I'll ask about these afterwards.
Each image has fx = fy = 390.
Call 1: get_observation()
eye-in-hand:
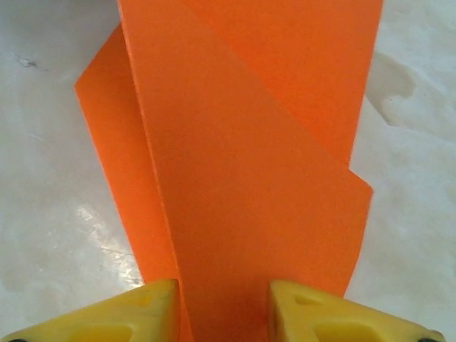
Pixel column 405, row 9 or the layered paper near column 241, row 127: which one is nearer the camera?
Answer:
The layered paper near column 241, row 127
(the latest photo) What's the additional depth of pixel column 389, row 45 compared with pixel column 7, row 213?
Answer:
0.045 m
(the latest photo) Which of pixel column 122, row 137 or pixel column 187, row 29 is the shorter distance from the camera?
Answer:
Pixel column 187, row 29
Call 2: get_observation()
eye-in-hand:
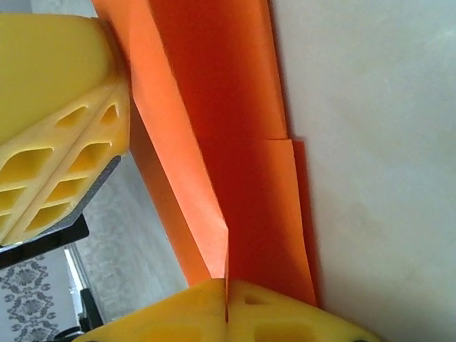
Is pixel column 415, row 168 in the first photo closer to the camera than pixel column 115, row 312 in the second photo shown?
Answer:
Yes
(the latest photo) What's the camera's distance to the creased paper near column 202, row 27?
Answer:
0.071 m
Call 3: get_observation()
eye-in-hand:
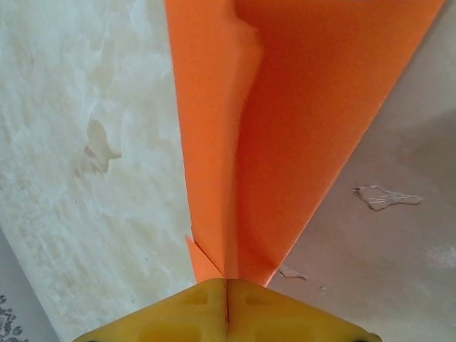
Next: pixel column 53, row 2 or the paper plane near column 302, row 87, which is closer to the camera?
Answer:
The paper plane near column 302, row 87
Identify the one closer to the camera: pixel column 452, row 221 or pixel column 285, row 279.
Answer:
Pixel column 452, row 221
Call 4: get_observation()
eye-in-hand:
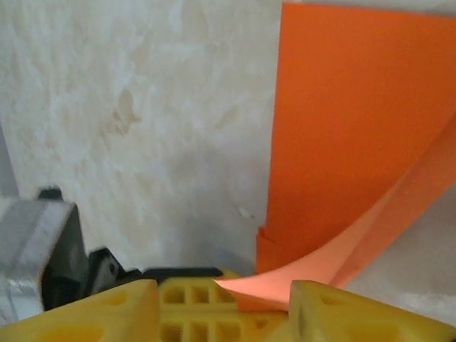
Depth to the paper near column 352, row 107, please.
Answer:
0.134 m
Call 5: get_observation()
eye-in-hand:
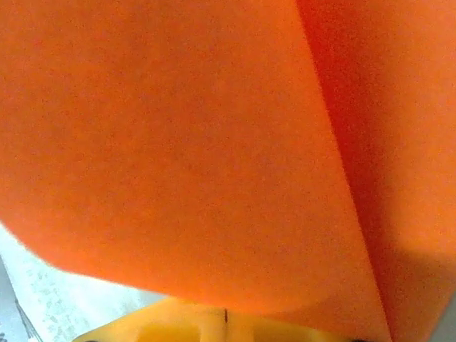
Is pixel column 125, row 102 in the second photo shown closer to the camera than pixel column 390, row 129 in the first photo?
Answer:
Yes
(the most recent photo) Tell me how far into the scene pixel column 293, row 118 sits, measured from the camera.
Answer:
0.064 m
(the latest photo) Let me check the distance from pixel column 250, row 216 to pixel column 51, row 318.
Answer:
0.405 m
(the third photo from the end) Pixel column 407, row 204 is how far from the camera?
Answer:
0.097 m
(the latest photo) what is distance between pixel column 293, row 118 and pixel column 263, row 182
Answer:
0.012 m
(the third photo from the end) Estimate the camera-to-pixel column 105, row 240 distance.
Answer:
0.274 m
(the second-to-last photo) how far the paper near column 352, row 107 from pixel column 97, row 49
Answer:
0.221 m
